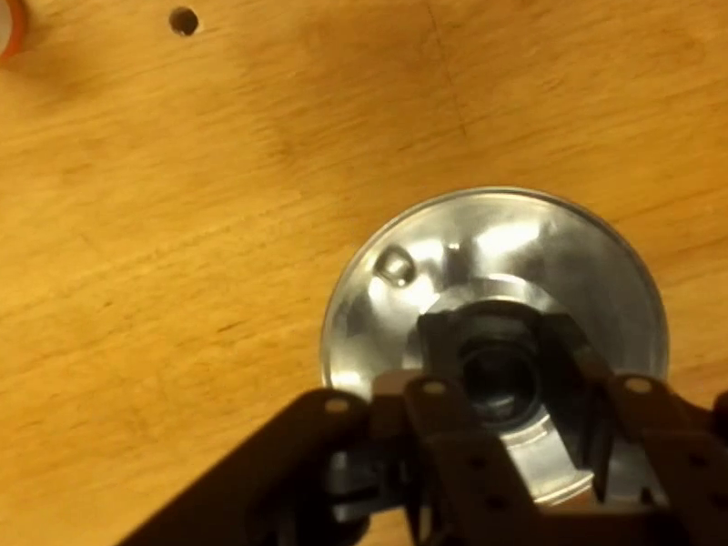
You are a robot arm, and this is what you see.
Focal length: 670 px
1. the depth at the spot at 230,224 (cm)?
25.1
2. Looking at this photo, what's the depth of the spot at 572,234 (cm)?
17.6
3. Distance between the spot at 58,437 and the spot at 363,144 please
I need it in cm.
17.5
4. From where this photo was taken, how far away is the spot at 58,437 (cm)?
28.0
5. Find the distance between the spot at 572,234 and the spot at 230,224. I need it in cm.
12.9
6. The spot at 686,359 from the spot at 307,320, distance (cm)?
15.0
